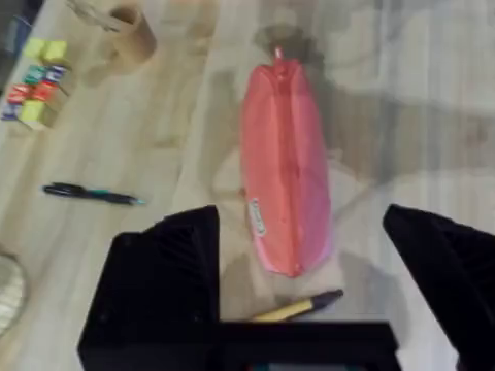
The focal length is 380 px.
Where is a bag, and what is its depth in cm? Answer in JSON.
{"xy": [287, 170], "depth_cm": 34.8}
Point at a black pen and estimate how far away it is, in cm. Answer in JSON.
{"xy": [93, 193], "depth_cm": 47.5}
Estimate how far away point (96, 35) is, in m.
0.592
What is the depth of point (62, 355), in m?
0.413
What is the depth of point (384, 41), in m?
0.481
